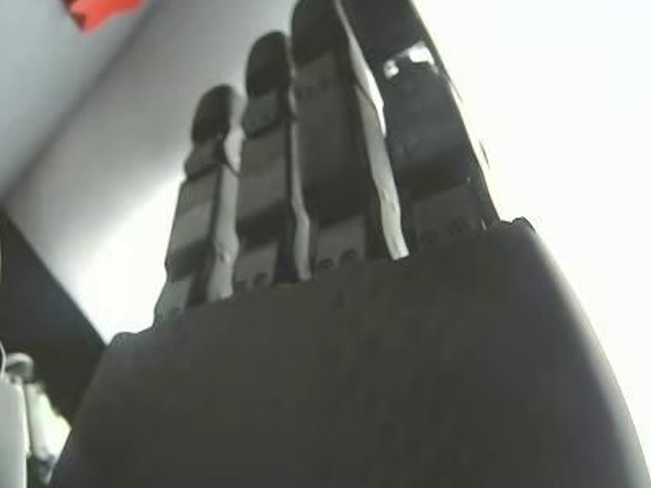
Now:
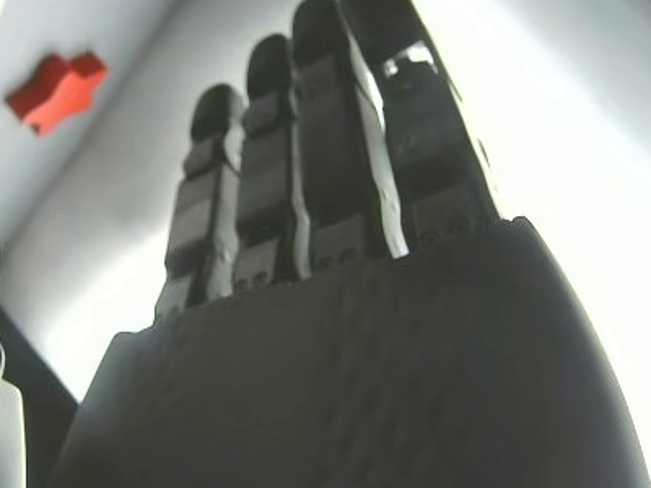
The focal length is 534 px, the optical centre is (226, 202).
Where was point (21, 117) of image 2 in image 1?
[68, 5]
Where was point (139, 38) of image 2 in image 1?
out of view
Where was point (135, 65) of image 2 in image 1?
out of view
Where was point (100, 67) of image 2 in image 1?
out of view
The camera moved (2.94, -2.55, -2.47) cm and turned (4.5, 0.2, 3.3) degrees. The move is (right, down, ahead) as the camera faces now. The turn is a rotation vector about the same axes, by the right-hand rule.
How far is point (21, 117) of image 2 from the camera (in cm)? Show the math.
Match in image 1: (68, 5)
Lens distortion: small
With the camera's turn undone = (68, 5) rotated by (-4.5, -0.2, -3.3) degrees = (60, 60)
Parallax in y = 60 - 117 = -57 px
Pixels from centre = 60 - 202 = -142 px
Depth = (focal length * move down - pixels from centre * move ahead) / parallax = (534 * (-2.55) - (-142) * (-2.47)) / (-57) = (-1361.7 - 350.74) / (-57) = -1712.44 / (-57) = 30.0 cm
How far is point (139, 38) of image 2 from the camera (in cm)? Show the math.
Match in image 1: out of view, so can't triangulate
Depth by eye ~ 36.1 cm
